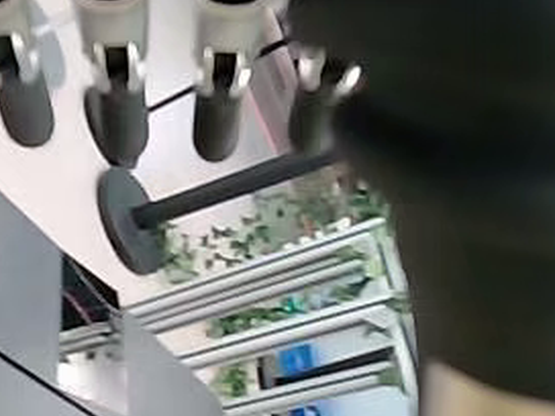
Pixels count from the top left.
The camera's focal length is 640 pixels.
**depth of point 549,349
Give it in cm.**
Its depth is about 7.0 centimetres.

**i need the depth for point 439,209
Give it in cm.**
Close to 6.9 centimetres.

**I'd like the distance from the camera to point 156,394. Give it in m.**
Roughly 0.617 metres.

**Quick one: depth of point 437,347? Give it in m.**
Around 0.081 metres.

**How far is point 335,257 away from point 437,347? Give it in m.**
Close to 1.256 metres.

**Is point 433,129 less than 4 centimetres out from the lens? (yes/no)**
No

